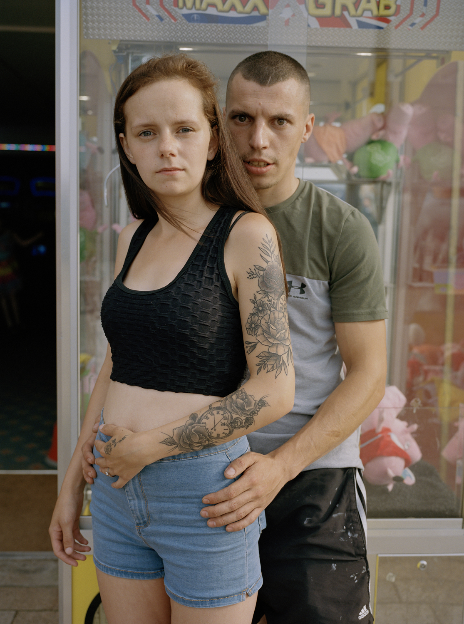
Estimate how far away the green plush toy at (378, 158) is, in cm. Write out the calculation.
Edge pixels: (353, 158), (398, 158)
Physical span ≈ 19.0 cm
Span in the image = 398 - 353 = 45 px
Focal length ≈ 510 px
Depth = focal length × physical span / span in the image = 510 × 19.0 / 45 = 215.3 cm
